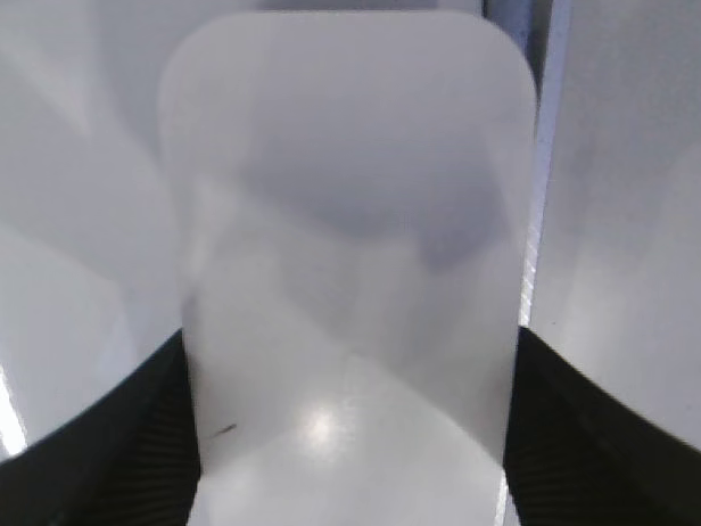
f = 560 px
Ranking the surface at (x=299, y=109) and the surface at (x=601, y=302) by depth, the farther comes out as the surface at (x=601, y=302).
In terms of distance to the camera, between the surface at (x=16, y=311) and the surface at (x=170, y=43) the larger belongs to the surface at (x=16, y=311).
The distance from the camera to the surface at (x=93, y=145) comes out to 5.1 inches.
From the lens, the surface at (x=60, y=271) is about 5.7 inches away.
